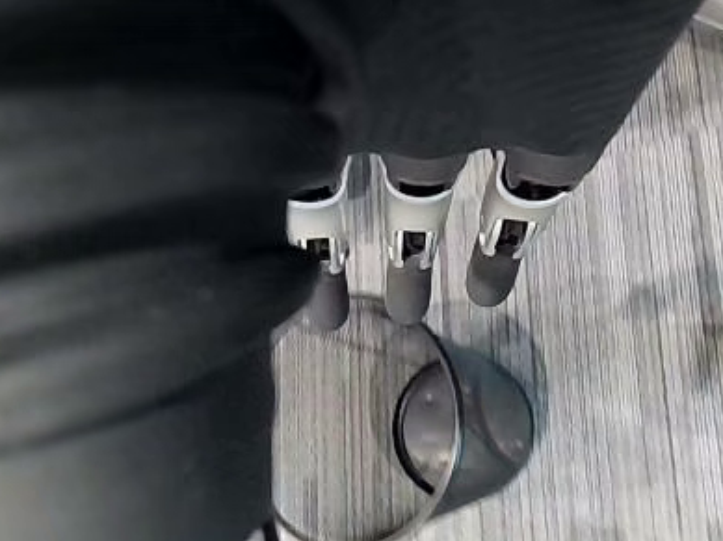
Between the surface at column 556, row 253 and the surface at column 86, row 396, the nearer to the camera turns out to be the surface at column 86, row 396.
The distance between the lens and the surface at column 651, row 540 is 50.5 centimeters.
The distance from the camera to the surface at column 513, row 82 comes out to 7.5 centimeters.
